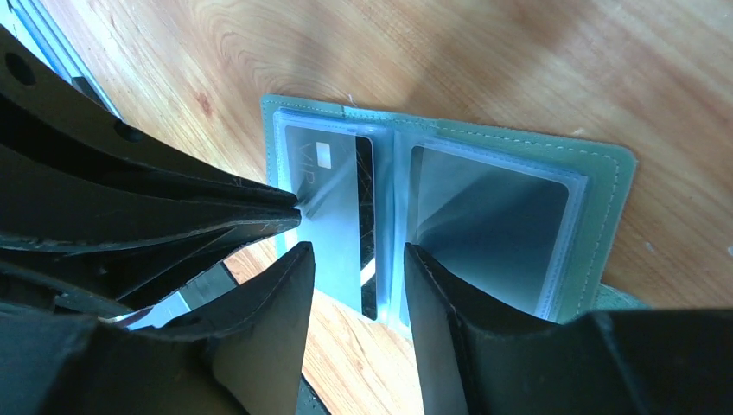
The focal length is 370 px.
additional distance point (603,82) beyond point (239,345): 3.2 cm
point (315,378) observed depth: 26.2 cm
point (324,98) depth: 16.3 cm
point (315,348) camera range: 24.7 cm
direct distance point (691,215)–point (48,362): 12.6 cm
